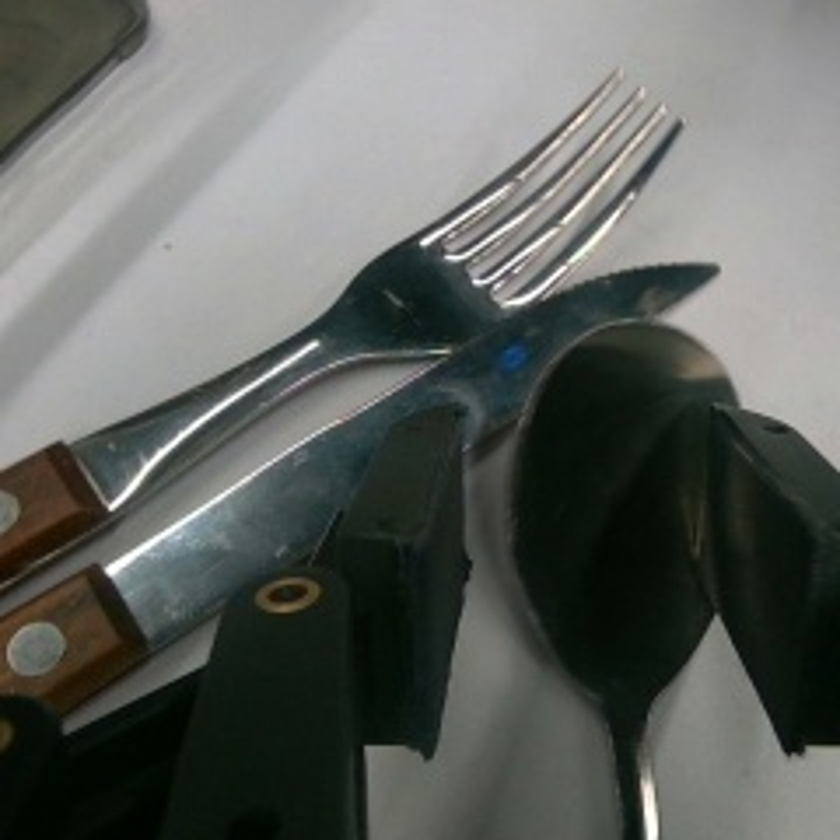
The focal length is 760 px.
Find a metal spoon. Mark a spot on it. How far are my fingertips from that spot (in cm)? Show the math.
Where the fingertips would meet: at (582, 469), depth ~ 11.4 cm
Metal spoon: at (607, 484), depth ~ 9.0 cm
Forward = object depth - fingertip depth = 9.0 - 11.4 = -2.4 cm
Right of the fingertips ~ 0.1 cm
Down from the fingertips ~ 0.0 cm
Total distance = sqrt(forward**2 + right**2 + down**2) = sqrt((-2.4)**2 + 0.1**2 + 0.0**2) = 2.4 cm
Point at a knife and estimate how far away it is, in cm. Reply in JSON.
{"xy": [82, 635], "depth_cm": 9.0}
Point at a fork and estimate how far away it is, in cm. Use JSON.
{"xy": [495, 253], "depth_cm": 13.3}
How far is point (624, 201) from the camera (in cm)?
14.4
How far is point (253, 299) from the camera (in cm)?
12.3
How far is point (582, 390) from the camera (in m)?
0.096
